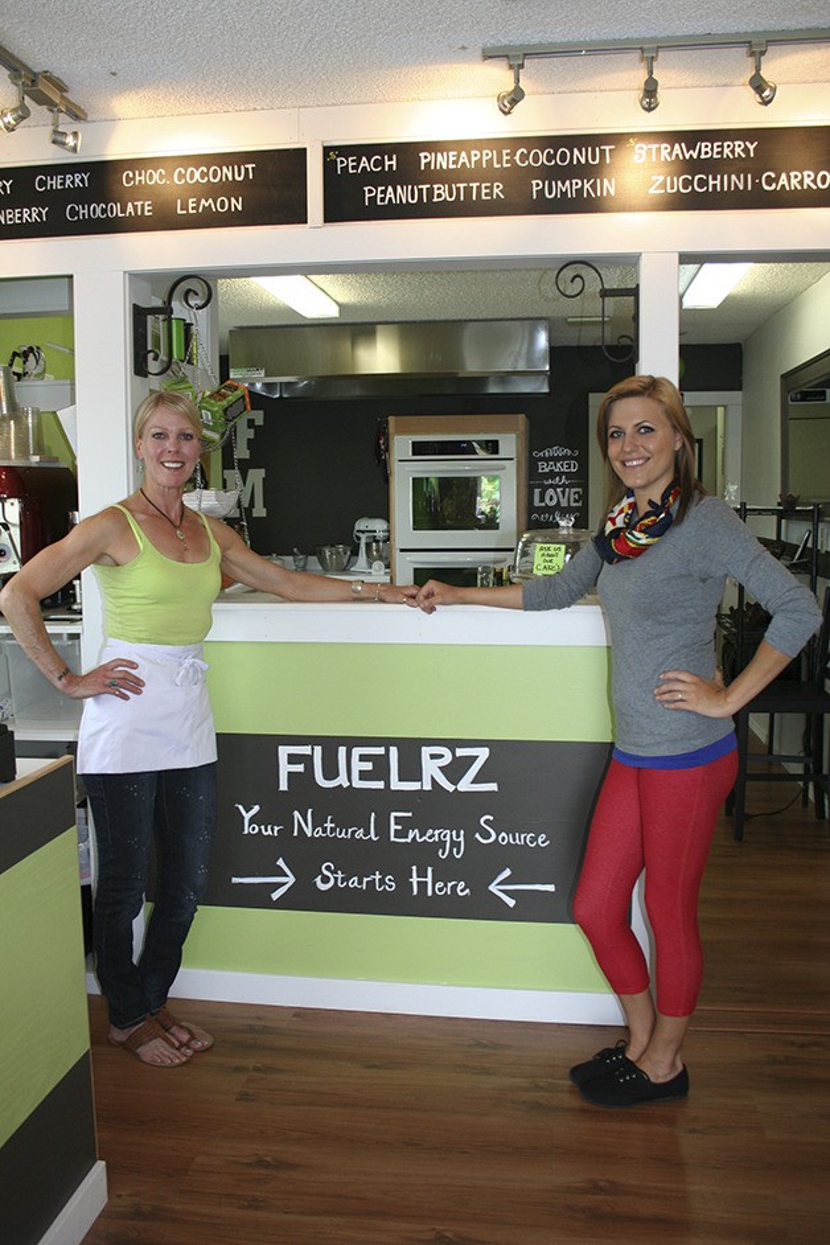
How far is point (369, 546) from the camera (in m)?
7.047
